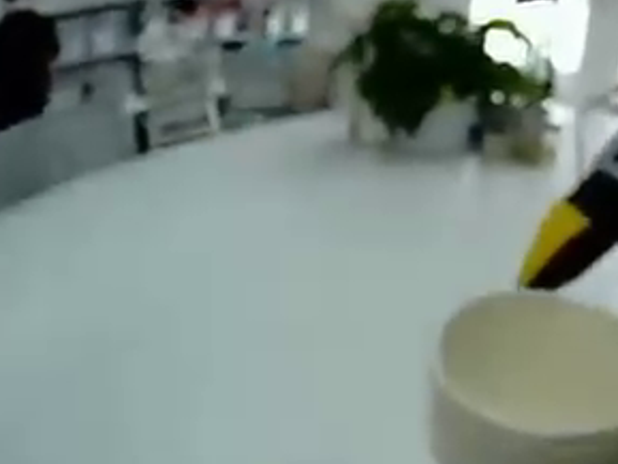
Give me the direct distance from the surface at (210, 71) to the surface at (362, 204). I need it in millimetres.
approximately 2792 millimeters
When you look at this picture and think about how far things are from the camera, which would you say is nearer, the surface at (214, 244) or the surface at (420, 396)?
the surface at (420, 396)
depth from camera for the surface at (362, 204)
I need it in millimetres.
approximately 603 millimeters
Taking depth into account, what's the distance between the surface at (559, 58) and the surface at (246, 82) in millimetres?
approximately 3796 millimeters
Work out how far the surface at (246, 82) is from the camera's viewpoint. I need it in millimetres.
approximately 3096 millimeters
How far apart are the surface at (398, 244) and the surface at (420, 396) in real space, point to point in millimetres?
approximately 233 millimeters
